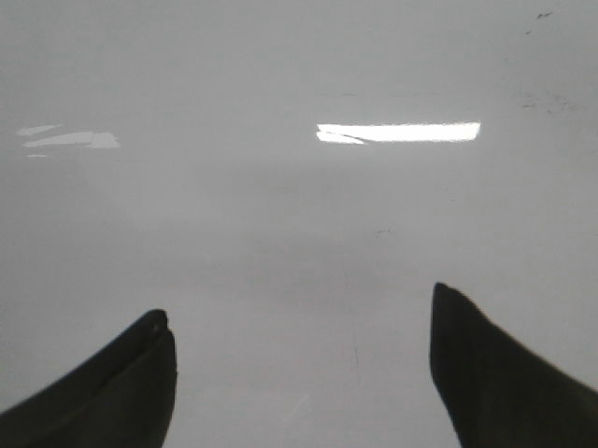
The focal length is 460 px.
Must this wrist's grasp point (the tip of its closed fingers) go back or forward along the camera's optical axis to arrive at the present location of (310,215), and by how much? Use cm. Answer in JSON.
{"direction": "forward", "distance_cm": 22.4}

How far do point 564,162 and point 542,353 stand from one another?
13.7cm

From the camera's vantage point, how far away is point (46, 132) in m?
0.36

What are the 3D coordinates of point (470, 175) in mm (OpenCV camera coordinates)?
(122, -27, 322)

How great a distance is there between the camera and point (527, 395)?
0.07m

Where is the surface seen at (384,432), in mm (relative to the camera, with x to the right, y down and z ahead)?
(69, 172, 362)

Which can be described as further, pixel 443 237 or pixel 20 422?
pixel 443 237

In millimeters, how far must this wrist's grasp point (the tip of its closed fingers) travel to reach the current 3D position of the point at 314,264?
229

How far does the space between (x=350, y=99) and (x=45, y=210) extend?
0.843 feet

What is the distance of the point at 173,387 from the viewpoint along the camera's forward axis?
0.11m

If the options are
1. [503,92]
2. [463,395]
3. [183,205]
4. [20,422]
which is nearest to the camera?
[20,422]

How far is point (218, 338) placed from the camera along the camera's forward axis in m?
0.36

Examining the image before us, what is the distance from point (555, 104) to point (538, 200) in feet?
0.21

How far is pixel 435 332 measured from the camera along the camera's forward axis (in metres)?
0.11

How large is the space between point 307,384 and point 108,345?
29.2 cm

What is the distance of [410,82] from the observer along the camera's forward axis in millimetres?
319

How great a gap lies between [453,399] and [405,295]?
9.50 inches

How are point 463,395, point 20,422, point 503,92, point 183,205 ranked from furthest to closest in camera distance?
point 183,205 > point 503,92 > point 463,395 > point 20,422

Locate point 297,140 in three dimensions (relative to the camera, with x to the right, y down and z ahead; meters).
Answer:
(0.001, -0.053, 0.335)

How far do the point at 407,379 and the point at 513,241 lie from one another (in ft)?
0.42

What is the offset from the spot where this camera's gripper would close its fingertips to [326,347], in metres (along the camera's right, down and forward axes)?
(0.021, 0.071, 0.237)

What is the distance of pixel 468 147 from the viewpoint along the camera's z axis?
32.0 centimetres

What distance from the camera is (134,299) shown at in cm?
37.2

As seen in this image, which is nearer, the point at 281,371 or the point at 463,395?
the point at 463,395

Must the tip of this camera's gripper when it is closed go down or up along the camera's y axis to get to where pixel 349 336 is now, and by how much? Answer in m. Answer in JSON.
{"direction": "down", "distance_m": 0.062}

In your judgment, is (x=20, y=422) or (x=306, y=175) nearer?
(x=20, y=422)

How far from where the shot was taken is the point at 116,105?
0.35m
